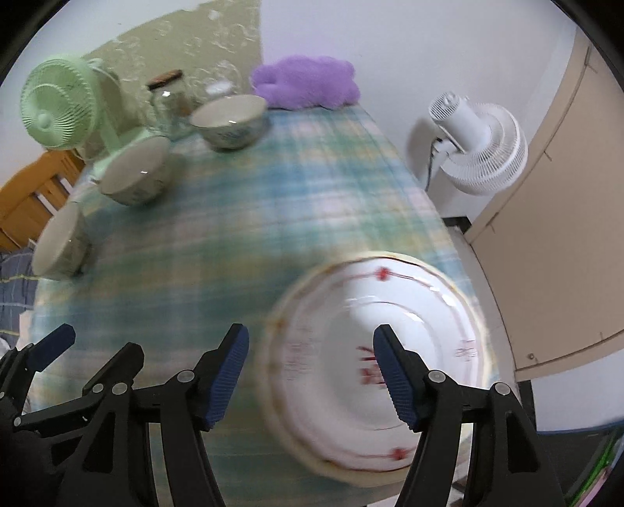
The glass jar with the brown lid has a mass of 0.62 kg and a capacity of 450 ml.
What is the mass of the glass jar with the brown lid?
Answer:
0.62 kg
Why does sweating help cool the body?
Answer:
Sweat takes heat away from the skin as it evaporates.
distance from camera to the point at (421, 106)? Use centimetres. No need to be exact. Leave out the unit.
Answer:
53
Determine the distance from the point at (181, 201) to the spot at pixel (281, 312). Use centimetres. No need to be exact. Leave out the unit.
Answer:
23
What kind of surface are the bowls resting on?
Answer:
A table with a cloth covering
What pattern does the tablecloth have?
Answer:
A plaid check pattern
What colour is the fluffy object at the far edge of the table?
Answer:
The fluffy object is purple.
Checking: how far is the white fan at pixel (479, 148) from my camera right now? Use centimetres. No need to be exact. Leave out the unit.
Answer:
43
